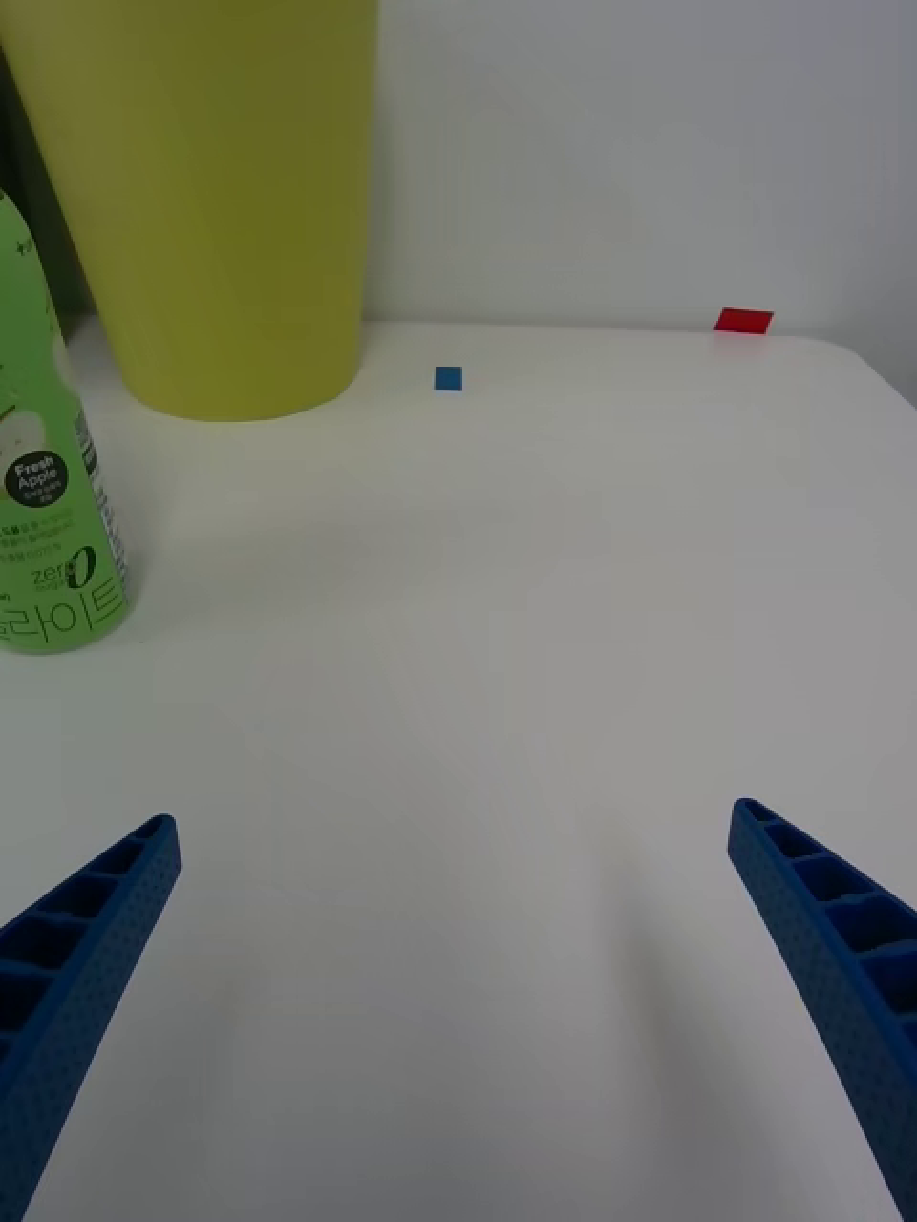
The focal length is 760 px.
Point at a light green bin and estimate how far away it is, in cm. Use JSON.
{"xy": [213, 191], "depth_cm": 37.0}
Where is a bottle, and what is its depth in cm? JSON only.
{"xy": [54, 501], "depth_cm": 26.8}
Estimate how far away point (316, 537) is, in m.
0.376
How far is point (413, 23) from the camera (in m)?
0.467
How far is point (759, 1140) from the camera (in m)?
0.190
